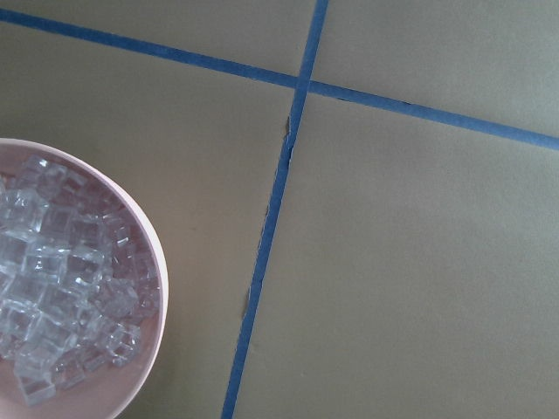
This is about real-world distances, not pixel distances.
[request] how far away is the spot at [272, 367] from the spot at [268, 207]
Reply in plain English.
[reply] Straight-line distance, the spot at [268, 207] to the spot at [272, 367]: 14 cm.
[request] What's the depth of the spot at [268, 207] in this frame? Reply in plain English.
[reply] The spot at [268, 207] has a depth from the camera of 35 cm.
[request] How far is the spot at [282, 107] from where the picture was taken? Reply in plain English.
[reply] Along the camera's viewing axis, the spot at [282, 107] is 34 cm out.
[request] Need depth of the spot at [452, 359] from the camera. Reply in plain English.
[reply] The range from the camera to the spot at [452, 359] is 36 cm.
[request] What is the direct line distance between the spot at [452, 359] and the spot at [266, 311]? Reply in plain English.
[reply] distance from the spot at [452, 359] to the spot at [266, 311] is roughly 17 cm
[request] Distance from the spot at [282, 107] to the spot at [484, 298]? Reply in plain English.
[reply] A string stretched from the spot at [484, 298] to the spot at [282, 107] would measure 24 cm.
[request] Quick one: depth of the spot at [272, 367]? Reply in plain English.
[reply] Looking through the camera, the spot at [272, 367] is about 35 cm away.
